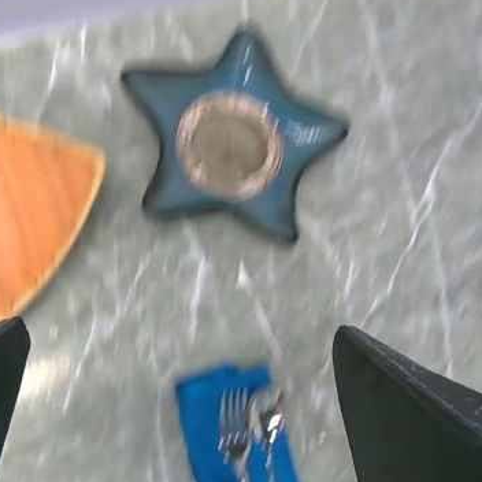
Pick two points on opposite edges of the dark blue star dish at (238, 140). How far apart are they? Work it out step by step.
Physical size ~ 18.3 cm
Opposite edges: (145, 111), (333, 147)
Apparent size = sqrt((333 - 145)**2 + (147 - 111)**2) = 191 px
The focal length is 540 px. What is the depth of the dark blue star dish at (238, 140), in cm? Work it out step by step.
Distance from the camera = focal length * physical size / apparent size = 540 * 18.3 / 191 = 51.7 cm
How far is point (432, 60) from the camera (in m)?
0.609
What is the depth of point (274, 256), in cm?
51.6
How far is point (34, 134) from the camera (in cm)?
44.3
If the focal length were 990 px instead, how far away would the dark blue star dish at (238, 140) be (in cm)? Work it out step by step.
Distance from the camera = focal length * physical size / apparent size = 990 * 18.3 / 191 = 94.9 cm
